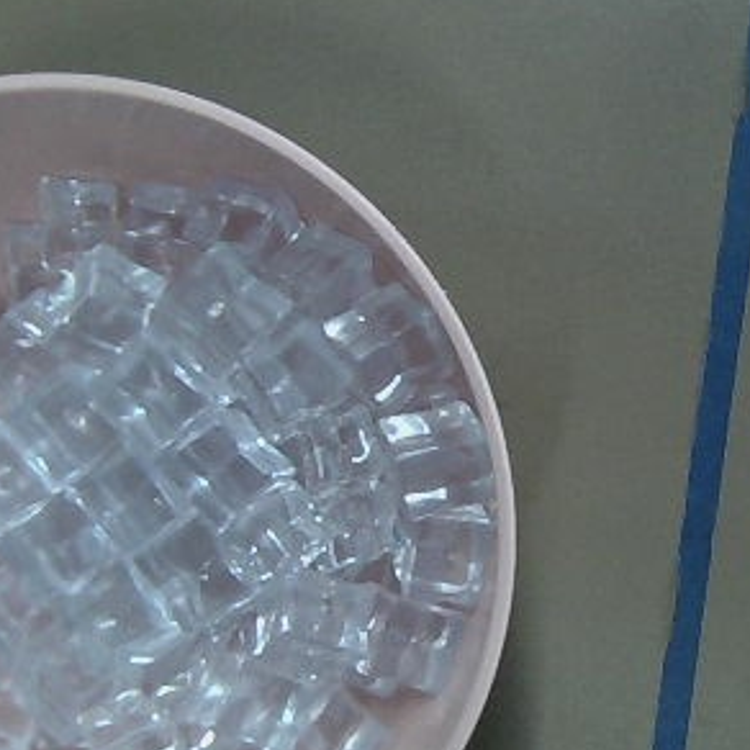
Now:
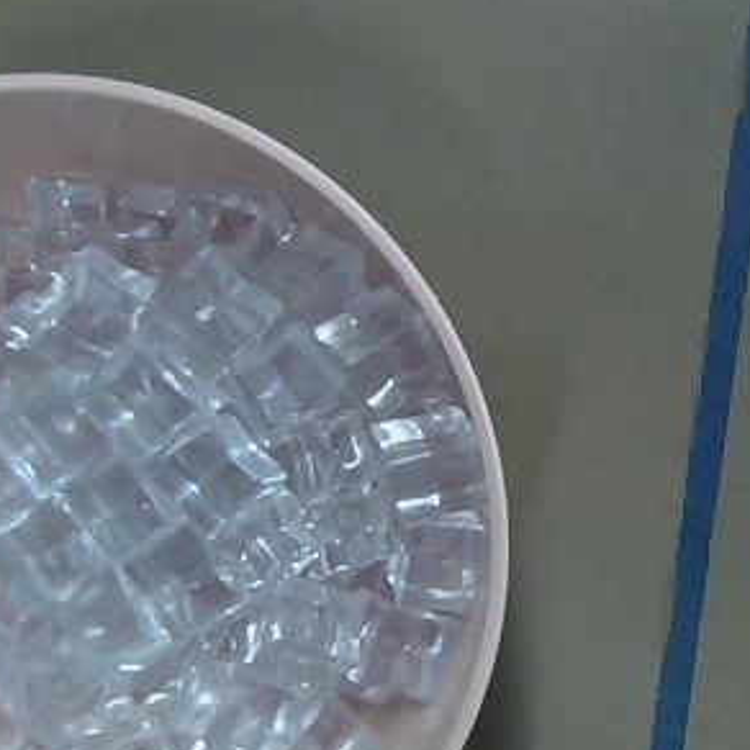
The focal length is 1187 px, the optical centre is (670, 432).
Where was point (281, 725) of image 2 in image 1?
[289, 716]
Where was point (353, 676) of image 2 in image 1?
[361, 668]
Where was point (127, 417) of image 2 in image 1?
[138, 412]
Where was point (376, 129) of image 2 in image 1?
[382, 130]
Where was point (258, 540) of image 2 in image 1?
[268, 533]
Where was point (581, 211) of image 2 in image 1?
[585, 211]
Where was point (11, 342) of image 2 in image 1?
[24, 339]
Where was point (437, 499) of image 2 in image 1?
[444, 493]
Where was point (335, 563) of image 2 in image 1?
[343, 556]
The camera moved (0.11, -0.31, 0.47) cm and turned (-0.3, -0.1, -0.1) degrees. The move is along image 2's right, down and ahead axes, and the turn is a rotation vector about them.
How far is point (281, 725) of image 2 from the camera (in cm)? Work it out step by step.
In image 1: (289, 716)
Lens distortion: small
Corrected for the turn = (289, 716) rotated by (0.3, 0.1, 0.1) degrees = (291, 709)
Parallax in y = 709 − 725 = -16 px
Pixels from centre = 709 − 432 = 277 px
Depth = (focal length × move down − pixels from centre × move ahead) / parallax = (1187 × (-0.31) − 277 × 0.47) / (-16) = (-367.97 − 130.19) / (-16) = -498.16 / (-16) = 31.1 cm
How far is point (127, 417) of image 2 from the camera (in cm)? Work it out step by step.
In image 1: (138, 412)
Lens distortion: small
Corrected for the turn = (138, 412) rotated by (0.3, 0.1, 0.1) degrees = (140, 405)
Parallax in x = 140 − 127 = 13 px
Pixels from centre = 140 − 670 = -530 px
Depth = (focal length × move right − pixels from centre × move ahead) / parallax = (1187 × 0.11 − (-530) × 0.47) / 13 = (130.57 − (-249.1)) / 13 = 379.67 / 13 = 29.2 cm
